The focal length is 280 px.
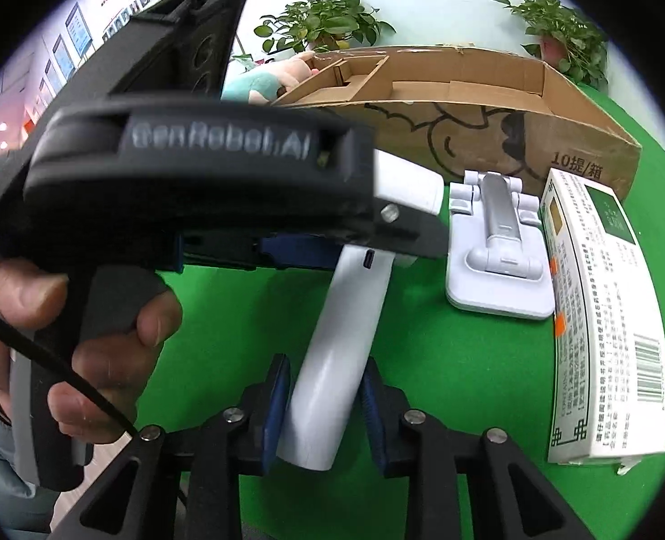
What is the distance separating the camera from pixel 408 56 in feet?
1.230

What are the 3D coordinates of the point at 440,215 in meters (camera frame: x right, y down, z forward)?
(0.076, -0.039, 0.183)

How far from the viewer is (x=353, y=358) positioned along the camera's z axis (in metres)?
0.102

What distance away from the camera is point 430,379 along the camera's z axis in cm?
11.7

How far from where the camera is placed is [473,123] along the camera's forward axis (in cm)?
15.2

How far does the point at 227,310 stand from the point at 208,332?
2.0cm

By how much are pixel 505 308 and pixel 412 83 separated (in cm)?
45.2

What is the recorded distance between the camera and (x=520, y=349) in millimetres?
112

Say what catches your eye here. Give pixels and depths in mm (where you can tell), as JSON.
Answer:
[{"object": "large open cardboard box", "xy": [478, 126], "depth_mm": 152}, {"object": "white medicine carton", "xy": [606, 315]}, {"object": "white folding phone stand", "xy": [501, 256], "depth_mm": 123}, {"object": "handle", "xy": [334, 360], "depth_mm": 100}]

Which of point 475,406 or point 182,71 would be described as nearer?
point 182,71

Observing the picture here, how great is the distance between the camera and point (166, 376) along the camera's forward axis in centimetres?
15.2

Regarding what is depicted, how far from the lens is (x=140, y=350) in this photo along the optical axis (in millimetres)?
75

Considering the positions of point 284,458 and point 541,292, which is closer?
point 284,458

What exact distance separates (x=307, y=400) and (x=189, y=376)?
0.323 ft

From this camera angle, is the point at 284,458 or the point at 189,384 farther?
the point at 189,384

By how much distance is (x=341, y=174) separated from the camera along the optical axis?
0.171ft

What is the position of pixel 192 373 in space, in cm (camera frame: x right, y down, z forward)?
(-8.8, 6.4, 15.0)

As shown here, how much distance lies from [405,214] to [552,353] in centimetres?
10.8
